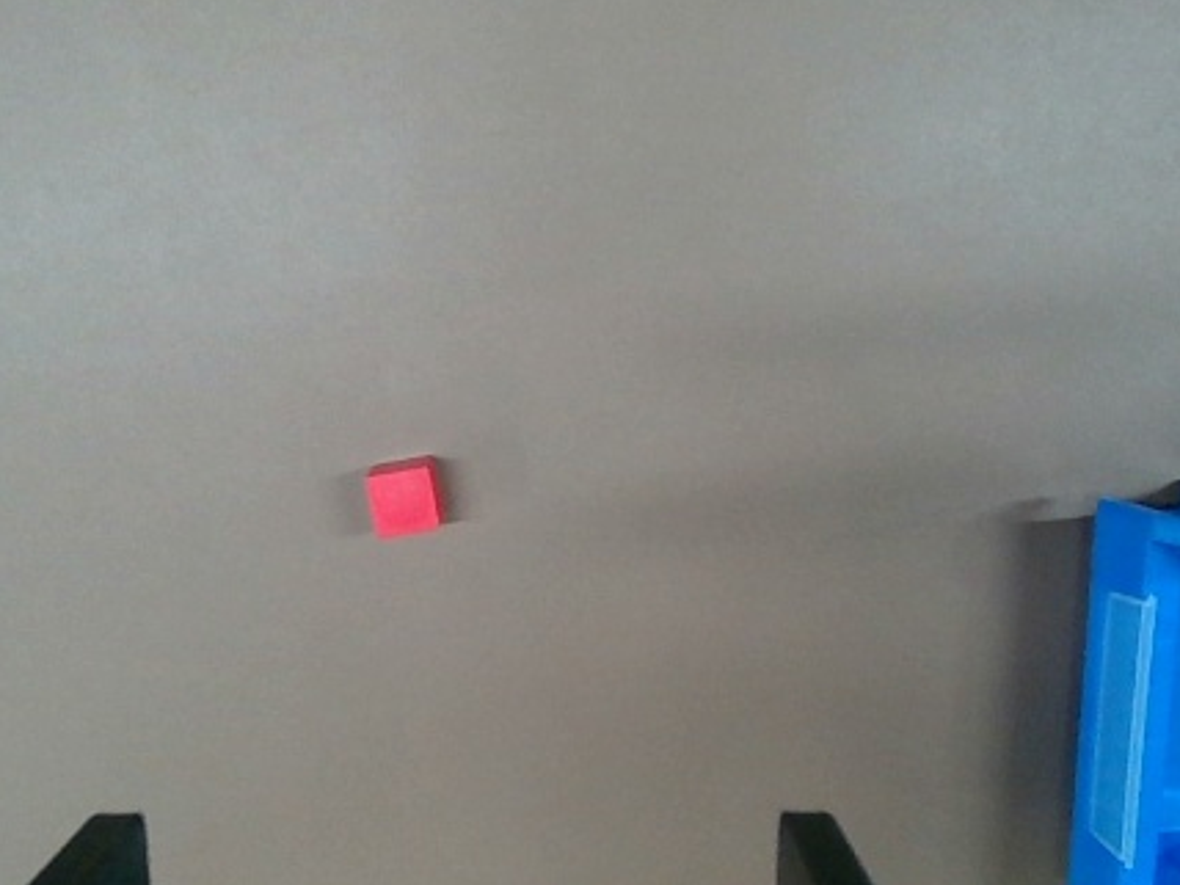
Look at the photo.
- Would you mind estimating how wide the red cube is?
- The red cube is approximately 3.9 centimetres in width.
